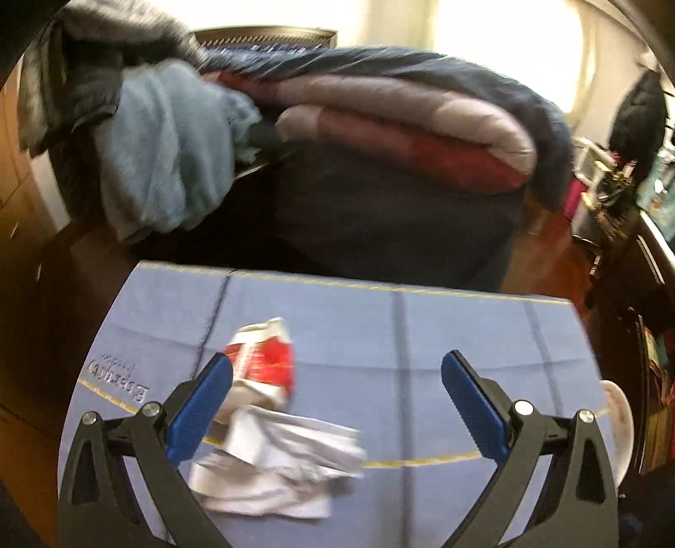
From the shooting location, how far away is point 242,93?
1.965 ft

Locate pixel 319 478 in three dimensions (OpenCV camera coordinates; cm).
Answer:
(-1.1, 11.1, 11.4)

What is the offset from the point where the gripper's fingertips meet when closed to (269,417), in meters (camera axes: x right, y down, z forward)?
(-0.040, 0.046, 0.003)

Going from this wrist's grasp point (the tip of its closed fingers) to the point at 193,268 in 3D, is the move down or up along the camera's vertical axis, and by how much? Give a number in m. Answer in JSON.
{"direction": "up", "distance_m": 0.047}

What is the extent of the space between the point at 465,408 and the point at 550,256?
165.6 cm

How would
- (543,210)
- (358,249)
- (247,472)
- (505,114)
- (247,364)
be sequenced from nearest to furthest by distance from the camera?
(247,472) < (247,364) < (505,114) < (543,210) < (358,249)

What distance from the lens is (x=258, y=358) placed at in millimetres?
167

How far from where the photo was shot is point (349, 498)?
0.125 meters

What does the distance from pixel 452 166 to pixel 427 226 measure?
0.423 ft

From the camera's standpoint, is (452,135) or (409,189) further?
(409,189)

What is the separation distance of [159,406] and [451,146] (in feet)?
1.530

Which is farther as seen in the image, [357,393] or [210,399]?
[357,393]

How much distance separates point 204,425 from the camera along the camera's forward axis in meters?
0.073

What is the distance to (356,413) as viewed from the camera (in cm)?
16.9

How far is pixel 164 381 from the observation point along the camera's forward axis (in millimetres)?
167

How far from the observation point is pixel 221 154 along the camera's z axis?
447mm

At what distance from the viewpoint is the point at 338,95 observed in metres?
0.426

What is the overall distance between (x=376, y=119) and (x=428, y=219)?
21.8cm

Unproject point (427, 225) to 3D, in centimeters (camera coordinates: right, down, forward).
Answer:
(16.6, -10.2, 45.9)

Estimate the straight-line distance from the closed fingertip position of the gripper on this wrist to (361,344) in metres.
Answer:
0.082

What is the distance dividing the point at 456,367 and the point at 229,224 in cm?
67.4

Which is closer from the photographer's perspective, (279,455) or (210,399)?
(210,399)

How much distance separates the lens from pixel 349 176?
20.33 inches

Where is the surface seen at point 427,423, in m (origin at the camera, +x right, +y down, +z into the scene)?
(0.066, 0.107, 0.164)

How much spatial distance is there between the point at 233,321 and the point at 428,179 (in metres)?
0.385

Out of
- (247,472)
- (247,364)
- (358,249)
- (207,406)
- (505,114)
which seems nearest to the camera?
(207,406)

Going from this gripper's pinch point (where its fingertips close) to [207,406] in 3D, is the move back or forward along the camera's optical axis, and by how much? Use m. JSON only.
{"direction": "back", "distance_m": 0.053}
